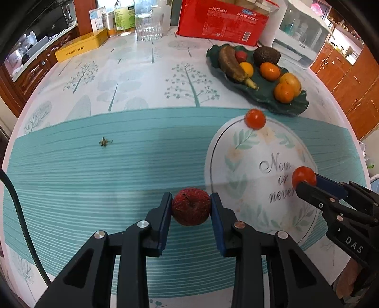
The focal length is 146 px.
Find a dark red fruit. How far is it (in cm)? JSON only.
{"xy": [191, 206], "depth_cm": 10.3}
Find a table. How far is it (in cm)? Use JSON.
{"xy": [118, 180], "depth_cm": 14.2}
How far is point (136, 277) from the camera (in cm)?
4.1
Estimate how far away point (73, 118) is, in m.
0.169
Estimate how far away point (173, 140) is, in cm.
16.8
